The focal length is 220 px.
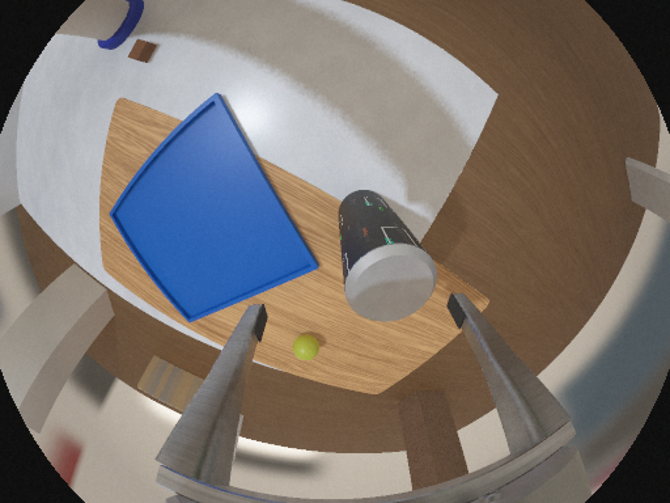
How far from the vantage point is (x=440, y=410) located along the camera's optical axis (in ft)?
5.131

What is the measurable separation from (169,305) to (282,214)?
277 millimetres

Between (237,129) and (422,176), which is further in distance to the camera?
(422,176)

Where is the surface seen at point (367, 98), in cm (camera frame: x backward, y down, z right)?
(-17.7, -14.8, 3.1)

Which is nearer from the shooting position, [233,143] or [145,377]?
[233,143]

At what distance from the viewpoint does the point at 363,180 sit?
0.217 metres

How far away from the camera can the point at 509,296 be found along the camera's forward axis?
1.204 metres

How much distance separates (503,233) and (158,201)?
4.554ft

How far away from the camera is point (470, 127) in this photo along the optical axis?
18.5 cm

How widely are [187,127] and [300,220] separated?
17.0 cm

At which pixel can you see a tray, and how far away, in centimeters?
[210,218], 22.7 centimeters

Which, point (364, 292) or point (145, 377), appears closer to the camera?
point (364, 292)

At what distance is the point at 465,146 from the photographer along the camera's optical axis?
196mm

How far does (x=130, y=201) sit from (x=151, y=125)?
11.1cm

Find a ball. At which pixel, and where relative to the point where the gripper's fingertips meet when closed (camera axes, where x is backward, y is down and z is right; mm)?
[305, 347], offset (-198, 111, -52)

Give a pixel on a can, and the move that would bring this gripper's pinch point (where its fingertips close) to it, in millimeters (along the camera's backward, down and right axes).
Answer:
(381, 260), offset (-15, -19, 11)

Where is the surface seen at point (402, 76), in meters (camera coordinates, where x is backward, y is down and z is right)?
(-0.164, -0.174, 0.067)

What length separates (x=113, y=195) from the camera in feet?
0.667

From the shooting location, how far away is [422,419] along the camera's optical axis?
144.9cm

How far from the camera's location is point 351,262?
0.377ft
